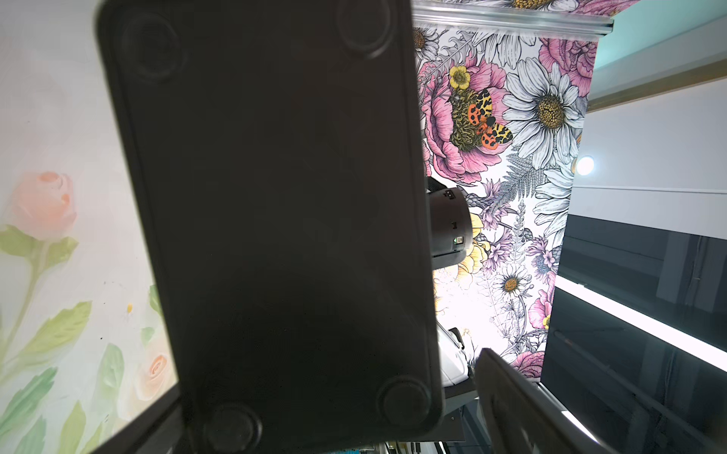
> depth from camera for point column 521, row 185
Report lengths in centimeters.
76.7 centimeters
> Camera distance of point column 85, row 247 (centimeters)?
22.3 centimeters
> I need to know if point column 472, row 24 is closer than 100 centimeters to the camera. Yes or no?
yes
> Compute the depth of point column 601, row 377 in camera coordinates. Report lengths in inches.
77.0 inches
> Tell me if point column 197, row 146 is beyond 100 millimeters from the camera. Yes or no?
no
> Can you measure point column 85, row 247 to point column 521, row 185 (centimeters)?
92.2 centimeters
